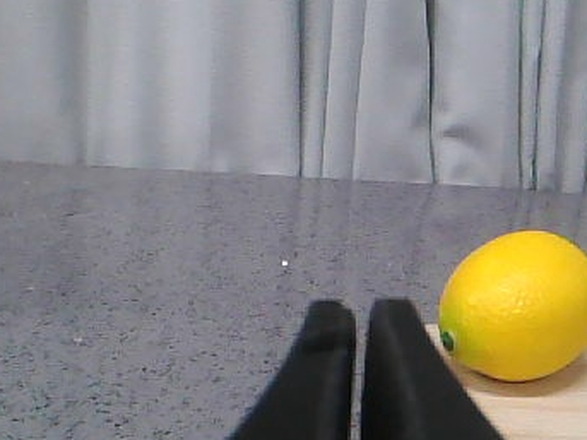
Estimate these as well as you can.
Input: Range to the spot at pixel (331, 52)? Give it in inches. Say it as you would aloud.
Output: Thirty inches
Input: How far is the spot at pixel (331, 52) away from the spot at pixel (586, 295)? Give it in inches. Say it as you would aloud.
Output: Sixteen inches
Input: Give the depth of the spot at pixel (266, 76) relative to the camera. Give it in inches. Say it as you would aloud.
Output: Thirty inches
